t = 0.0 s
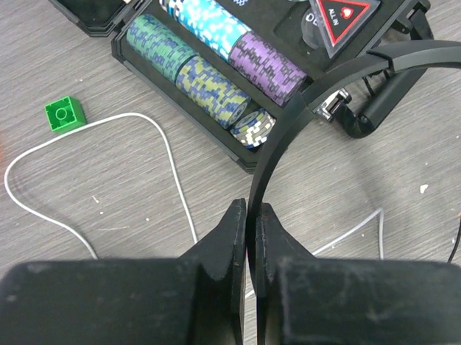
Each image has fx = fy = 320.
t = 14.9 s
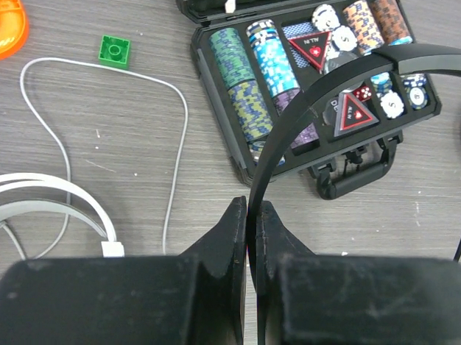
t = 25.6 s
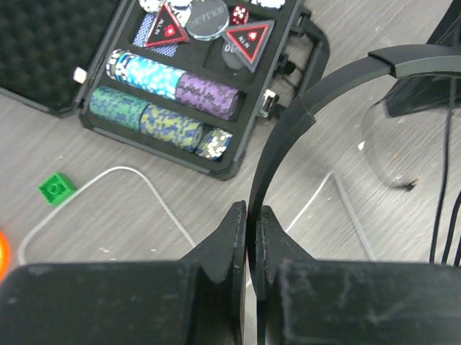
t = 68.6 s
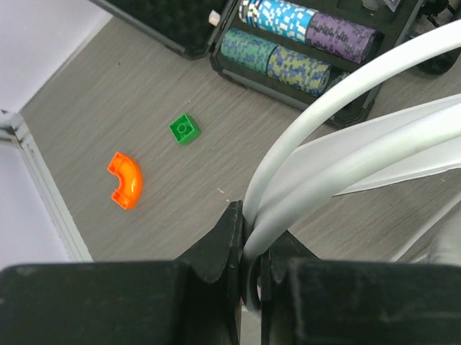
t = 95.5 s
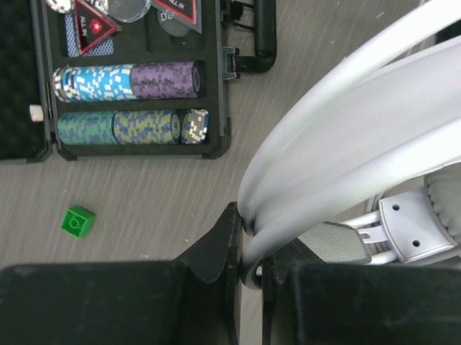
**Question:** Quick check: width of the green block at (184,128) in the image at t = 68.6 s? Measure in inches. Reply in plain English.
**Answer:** The estimated width of the green block at (184,128) in the image at t = 68.6 s is 1.5 inches.

